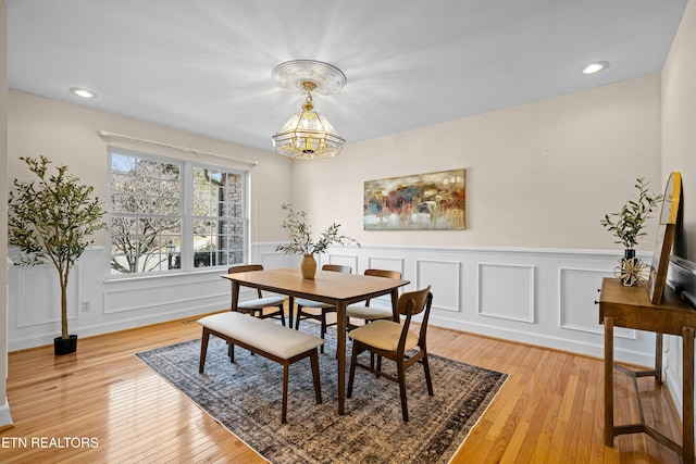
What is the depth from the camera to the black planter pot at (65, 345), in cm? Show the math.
Edge pixels: (53, 345), (77, 345)
Real size across the line of sight ≈ 23.0 cm
Size in pixels = 77 - 53 = 24 px
Focal length ≈ 320 px
Depth = focal length * real size / size in pixels = 320 * 23.0 / 24 = 306.7 cm
